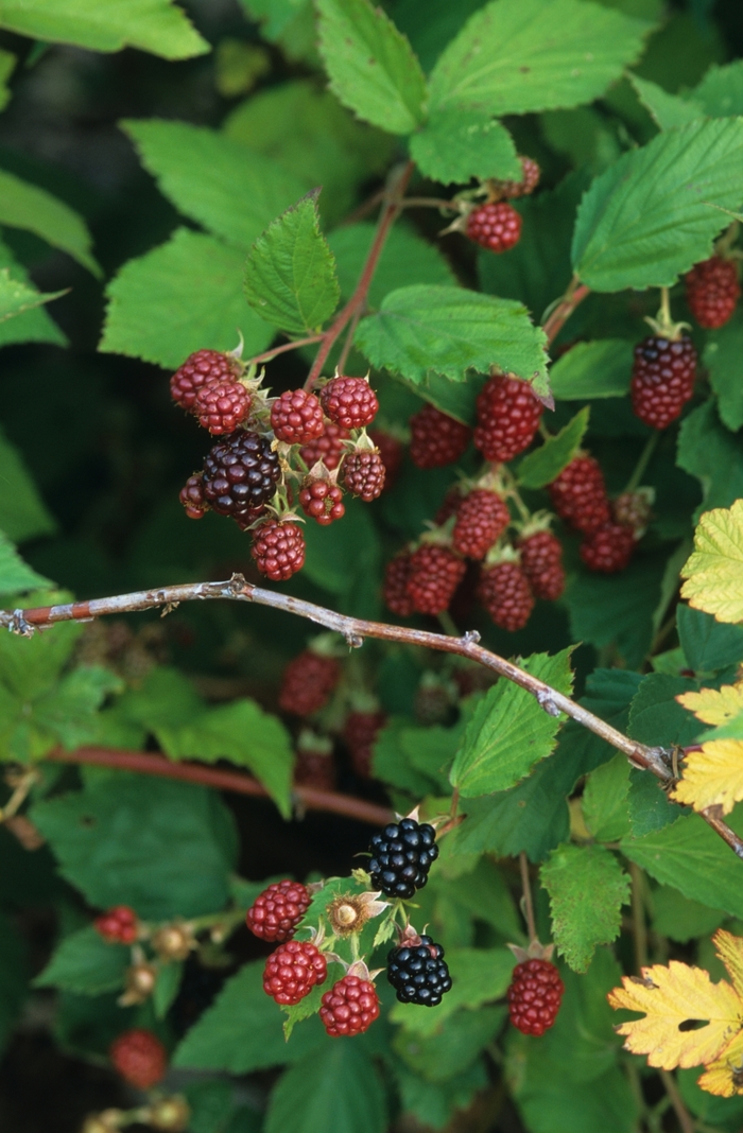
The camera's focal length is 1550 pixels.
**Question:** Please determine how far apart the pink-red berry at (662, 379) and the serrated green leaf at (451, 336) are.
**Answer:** About 60 millimetres

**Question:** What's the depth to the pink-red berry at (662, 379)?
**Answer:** About 374 millimetres

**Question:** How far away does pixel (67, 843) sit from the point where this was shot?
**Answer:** About 454 millimetres

